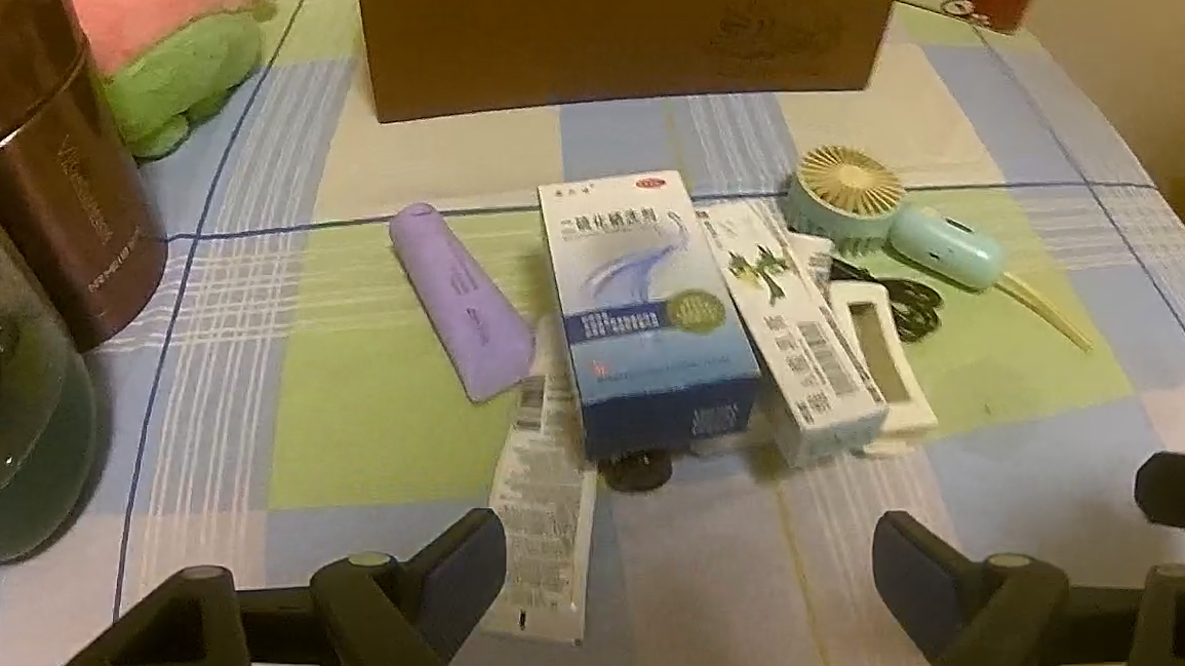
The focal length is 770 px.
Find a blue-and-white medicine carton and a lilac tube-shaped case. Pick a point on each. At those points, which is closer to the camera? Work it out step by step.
Blue-and-white medicine carton: pixel (653, 312), depth ~ 28.5 cm
Lilac tube-shaped case: pixel (458, 302), depth ~ 35.0 cm
Compare the depths: 28.5 < 35.0
Closer to the camera: blue-and-white medicine carton
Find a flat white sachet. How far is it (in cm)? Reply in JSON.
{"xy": [541, 517], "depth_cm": 29.6}
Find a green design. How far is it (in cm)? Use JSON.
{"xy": [771, 275], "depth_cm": 32.8}
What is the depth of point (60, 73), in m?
0.24
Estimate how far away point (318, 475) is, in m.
0.30
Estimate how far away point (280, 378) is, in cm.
33.0
